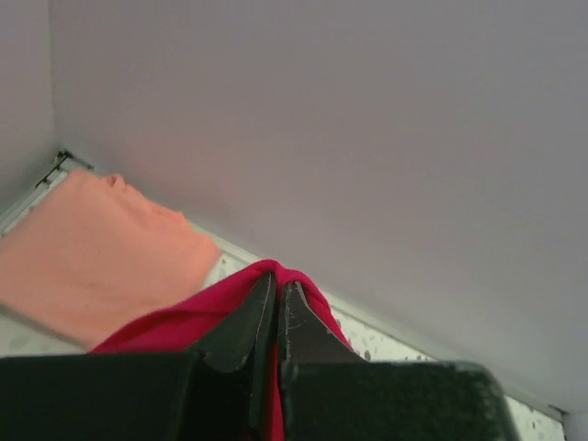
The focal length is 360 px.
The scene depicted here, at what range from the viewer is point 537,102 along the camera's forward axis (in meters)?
0.327

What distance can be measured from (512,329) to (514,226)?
27.1 centimetres

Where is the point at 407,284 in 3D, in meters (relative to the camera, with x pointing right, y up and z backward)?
(0.177, -0.100, -0.590)

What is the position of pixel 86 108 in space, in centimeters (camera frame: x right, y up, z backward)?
(-29.0, 15.6, -48.2)

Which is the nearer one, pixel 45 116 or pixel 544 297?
pixel 45 116

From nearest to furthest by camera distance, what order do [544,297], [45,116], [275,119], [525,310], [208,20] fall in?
[208,20]
[275,119]
[45,116]
[544,297]
[525,310]

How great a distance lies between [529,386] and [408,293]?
1.397 ft

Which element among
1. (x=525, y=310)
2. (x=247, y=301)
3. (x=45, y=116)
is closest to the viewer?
(x=247, y=301)

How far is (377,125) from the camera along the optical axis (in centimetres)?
38.6

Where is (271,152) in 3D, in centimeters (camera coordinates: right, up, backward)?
(-3.6, 9.0, -45.3)

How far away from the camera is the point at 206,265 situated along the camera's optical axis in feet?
1.792

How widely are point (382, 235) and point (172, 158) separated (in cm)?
32.0

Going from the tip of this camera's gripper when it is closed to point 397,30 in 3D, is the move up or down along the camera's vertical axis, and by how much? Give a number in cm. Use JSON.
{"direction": "up", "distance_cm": 19.4}

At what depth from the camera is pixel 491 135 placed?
362 millimetres

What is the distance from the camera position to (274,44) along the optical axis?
1.143ft

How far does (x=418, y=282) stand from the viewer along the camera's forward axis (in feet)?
1.898

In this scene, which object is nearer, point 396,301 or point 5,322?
point 5,322

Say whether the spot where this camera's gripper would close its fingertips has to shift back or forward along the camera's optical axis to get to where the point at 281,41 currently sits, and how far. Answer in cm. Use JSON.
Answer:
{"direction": "forward", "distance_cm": 19.7}

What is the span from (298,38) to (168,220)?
34.0cm

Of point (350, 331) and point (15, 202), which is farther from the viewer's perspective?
point (350, 331)

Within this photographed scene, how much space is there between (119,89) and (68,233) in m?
0.202

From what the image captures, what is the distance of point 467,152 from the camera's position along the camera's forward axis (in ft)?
1.258

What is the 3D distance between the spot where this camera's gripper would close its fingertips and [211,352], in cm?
7.6

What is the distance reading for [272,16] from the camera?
1.078ft

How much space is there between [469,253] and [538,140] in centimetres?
19.1

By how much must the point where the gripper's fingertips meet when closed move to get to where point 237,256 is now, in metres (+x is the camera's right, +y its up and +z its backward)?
(-0.098, -0.032, -0.463)

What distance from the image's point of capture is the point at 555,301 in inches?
21.00
